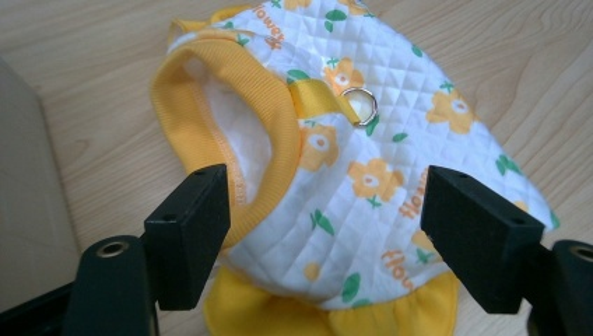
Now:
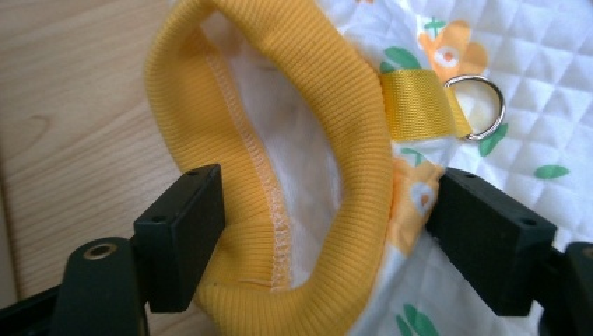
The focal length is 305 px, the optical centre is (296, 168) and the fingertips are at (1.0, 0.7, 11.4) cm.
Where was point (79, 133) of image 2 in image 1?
[108, 148]
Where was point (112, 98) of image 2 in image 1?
[129, 125]
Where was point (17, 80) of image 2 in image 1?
[65, 119]
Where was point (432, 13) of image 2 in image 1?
[331, 54]
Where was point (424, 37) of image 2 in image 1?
[327, 69]
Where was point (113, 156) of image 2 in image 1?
[132, 159]
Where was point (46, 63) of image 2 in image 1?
[84, 107]
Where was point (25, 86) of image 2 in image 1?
[70, 122]
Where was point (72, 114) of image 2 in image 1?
[102, 136]
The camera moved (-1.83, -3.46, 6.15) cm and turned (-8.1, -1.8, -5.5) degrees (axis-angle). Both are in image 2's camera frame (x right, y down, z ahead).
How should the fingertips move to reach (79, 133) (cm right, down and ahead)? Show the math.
Same point in image 1: (108, 148)
Lens distortion: small
With the camera's turn undone = (108, 148) rotated by (8.1, 1.8, 5.5) degrees = (122, 87)
Disparity in y = 87 - 133 = -46 px
Pixels from centre = 87 - 168 = -81 px
Depth = (focal length · move down - pixels from centre · move ahead) / disparity = (305 · (-3.46) - (-81) · 6.15) / (-46) = (-1055.3 - (-498.15)) / (-46) = -557.15 / (-46) = 12.1 cm
Right of the camera = (x - centre x) · depth / focal length = (79 - 296) · 12.1 / 305 = -8.6 cm
Down from the camera = (y - centre y) · depth / focal length = (133 - 168) · 12.1 / 305 = -1.4 cm
Offset = (right, down, depth) - fingertips = (-8.6, -1.4, 12.1) - (1.0, 0.7, 11.4) = (-9.6, -2.1, 0.7) cm
Would closing now pinch that exact spot? no
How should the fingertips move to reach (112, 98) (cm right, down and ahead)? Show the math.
Same point in image 1: (129, 125)
Lens distortion: small
With the camera's turn undone = (129, 125) rotated by (8.1, 1.8, 5.5) degrees = (143, 65)
Disparity in y = 65 - 98 = -33 px
Pixels from centre = 65 - 168 = -103 px
Depth = (focal length · move down - pixels from centre · move ahead) / disparity = (305 · (-3.46) - (-103) · 6.15) / (-33) = (-1055.3 - (-633.45)) / (-33) = -421.85 / (-33) = 12.8 cm
Right of the camera = (x - centre x) · depth / focal length = (112 - 296) · 12.8 / 305 = -7.7 cm
Down from the camera = (y - centre y) · depth / focal length = (98 - 168) · 12.8 / 305 = -2.9 cm
Offset = (right, down, depth) - fingertips = (-7.7, -2.9, 12.8) - (1.0, 0.7, 11.4) = (-8.7, -3.6, 1.4) cm
Would closing now pinch that exact spot? no
